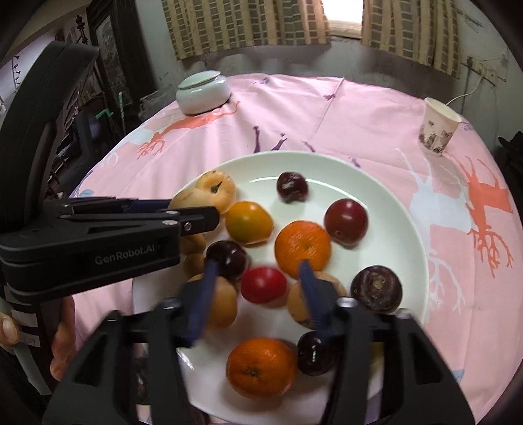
<question>If an object sitting exactly at the photo's centre swapped places with the plate seen at [402, 209], which way would that object move, left or right?</question>
<answer>right</answer>
<question>One statement says the plate seen at [402, 209] is right of the image centre; another says it is left. Which should be rejected, the second or the first?</question>
<answer>the second</answer>
